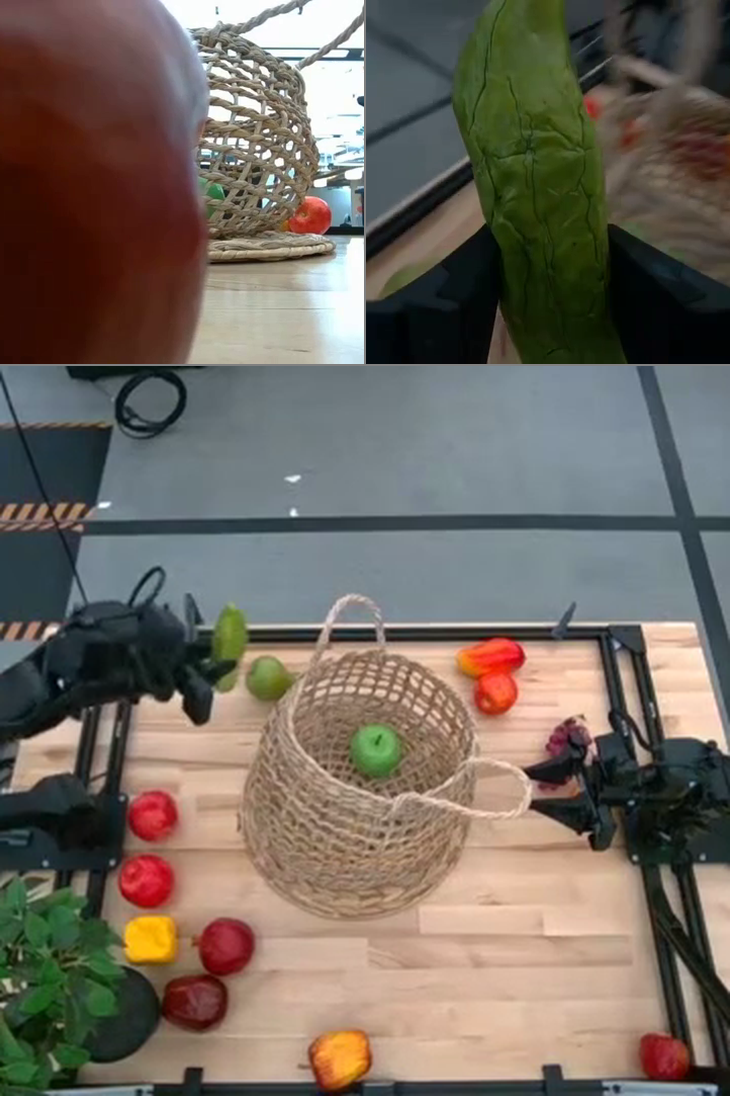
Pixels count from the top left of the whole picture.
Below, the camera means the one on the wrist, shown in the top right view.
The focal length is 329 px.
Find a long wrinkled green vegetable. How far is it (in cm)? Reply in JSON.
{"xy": [533, 152], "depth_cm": 8.2}
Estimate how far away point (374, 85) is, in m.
2.149
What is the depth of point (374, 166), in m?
1.714
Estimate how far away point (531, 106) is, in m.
0.082
